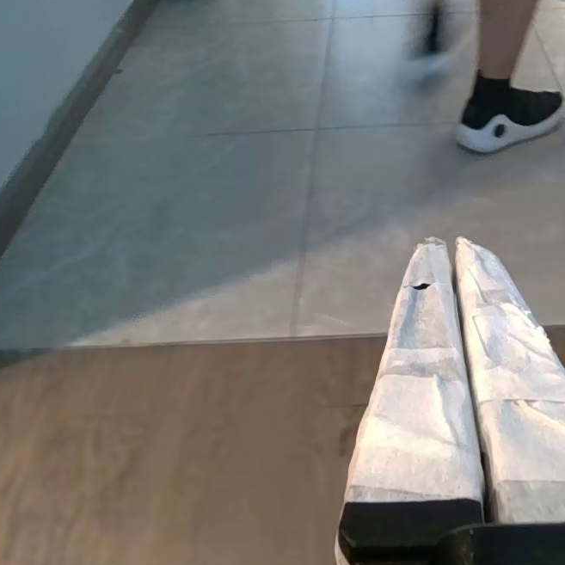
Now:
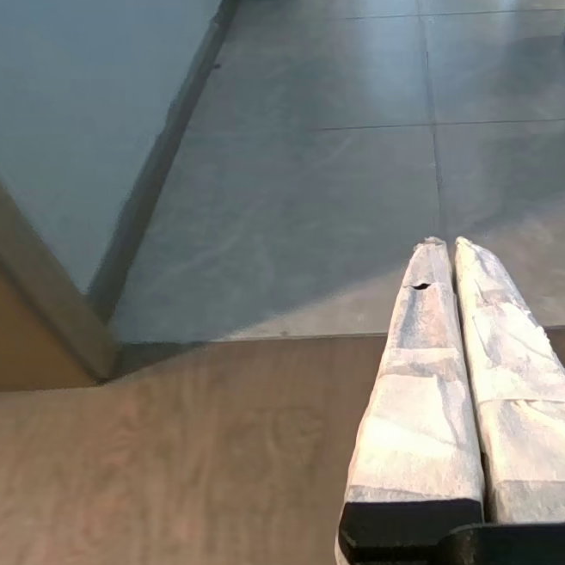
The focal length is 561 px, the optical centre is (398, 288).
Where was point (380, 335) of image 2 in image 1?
[218, 342]
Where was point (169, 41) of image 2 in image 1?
[53, 47]
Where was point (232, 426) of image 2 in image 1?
[54, 434]
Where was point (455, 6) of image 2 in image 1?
[368, 9]
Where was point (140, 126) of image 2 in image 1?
[9, 133]
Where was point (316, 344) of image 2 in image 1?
[154, 351]
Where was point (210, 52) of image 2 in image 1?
[111, 56]
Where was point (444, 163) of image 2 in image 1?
[321, 169]
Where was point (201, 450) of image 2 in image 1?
[18, 458]
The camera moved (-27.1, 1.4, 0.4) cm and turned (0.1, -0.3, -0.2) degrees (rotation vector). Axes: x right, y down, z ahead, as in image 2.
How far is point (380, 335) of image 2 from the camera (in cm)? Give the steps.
Match in image 1: (218, 342)
Lens distortion: small
Corrected for the turn = (218, 342) rotated by (-0.1, 0.3, 0.2) degrees = (221, 342)
Shift in x = 221 - 380 = -159 px
Pixels from centre = 221 - 398 = -177 px
Depth = (focal length × move right - pixels from centre × move ahead) / shift = (561 × (-27.1) - (-177) × 0.4) / (-159) = (-15203.1 - (-70.8)) / (-159) = -15132.3 / (-159) = 95.2 cm
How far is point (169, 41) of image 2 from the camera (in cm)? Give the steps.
Match in image 1: (53, 47)
Lens distortion: small
Corrected for the turn = (53, 47) rotated by (-0.1, 0.3, 0.2) degrees = (58, 48)
Shift in x = 58 - 169 = -111 px
Pixels from centre = 58 - 398 = -340 px
Depth = (focal length × move right - pixels from centre × move ahead) / shift = (561 × (-27.1) - (-340) × 0.4) / (-111) = (-15203.1 - (-136)) / (-111) = -15067.1 / (-111) = 135.7 cm
